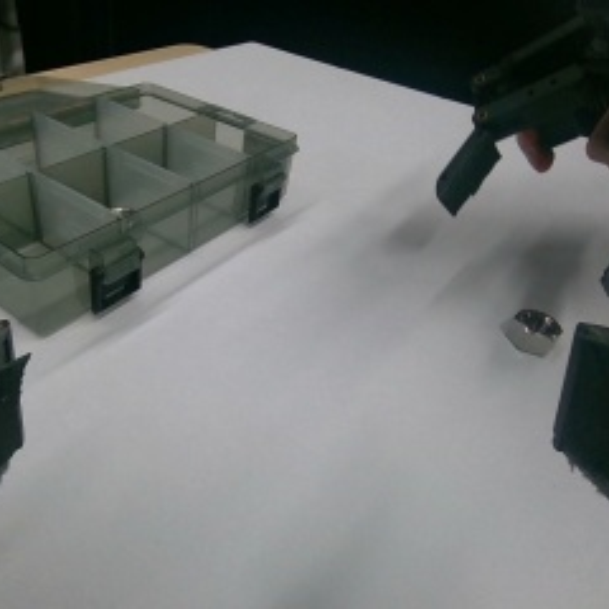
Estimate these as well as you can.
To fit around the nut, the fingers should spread 0.022 m.
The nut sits 0.260 m from the camera.
